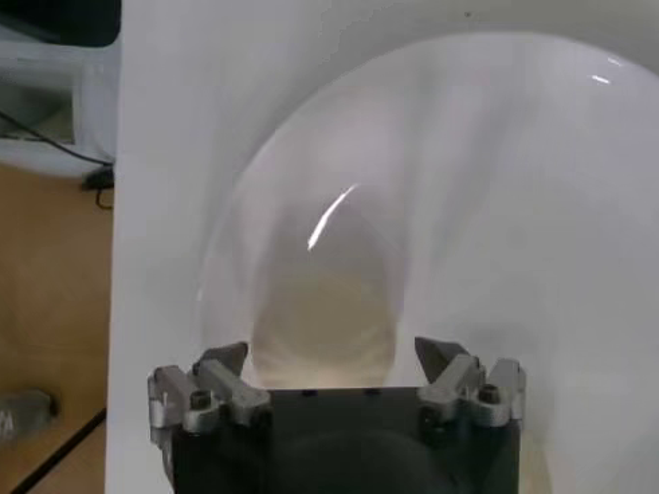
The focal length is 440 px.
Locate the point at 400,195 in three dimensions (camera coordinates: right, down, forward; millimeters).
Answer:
(41, -30, 260)

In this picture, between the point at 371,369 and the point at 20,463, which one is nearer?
the point at 371,369

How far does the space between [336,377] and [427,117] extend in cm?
16.1

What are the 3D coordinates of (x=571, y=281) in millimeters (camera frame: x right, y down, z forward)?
(142, 20, 262)

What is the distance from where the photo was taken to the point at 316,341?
264 millimetres

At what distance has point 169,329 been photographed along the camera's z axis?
271mm

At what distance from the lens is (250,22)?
26.2cm

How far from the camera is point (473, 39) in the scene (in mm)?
232

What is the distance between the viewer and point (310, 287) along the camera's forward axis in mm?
261

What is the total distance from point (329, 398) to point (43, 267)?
1.110m

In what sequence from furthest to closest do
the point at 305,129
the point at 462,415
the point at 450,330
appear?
the point at 450,330, the point at 305,129, the point at 462,415

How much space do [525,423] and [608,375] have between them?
57 millimetres

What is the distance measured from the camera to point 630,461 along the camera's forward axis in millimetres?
267

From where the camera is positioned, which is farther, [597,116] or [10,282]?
[10,282]

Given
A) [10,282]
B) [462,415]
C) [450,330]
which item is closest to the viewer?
[462,415]

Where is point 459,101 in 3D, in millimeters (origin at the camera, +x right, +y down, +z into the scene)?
(72, -80, 246)

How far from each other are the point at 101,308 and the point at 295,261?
0.951 metres

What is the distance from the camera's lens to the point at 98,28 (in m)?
0.732

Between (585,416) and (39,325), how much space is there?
1.166 m

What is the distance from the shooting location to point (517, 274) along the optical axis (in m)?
0.263

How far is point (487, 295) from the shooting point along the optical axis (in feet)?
0.867

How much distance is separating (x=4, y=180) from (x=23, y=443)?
65.0cm

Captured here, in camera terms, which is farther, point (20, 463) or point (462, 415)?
point (20, 463)
